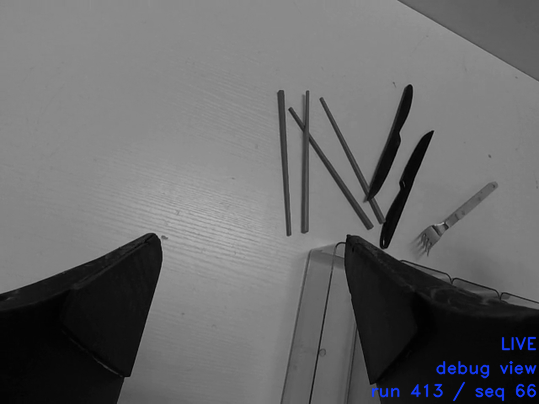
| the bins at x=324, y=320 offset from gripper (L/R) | right by 76 mm |
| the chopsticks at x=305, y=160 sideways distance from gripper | right by 57 mm |
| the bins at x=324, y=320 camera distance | 380 mm |
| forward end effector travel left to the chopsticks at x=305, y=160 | 226 mm |
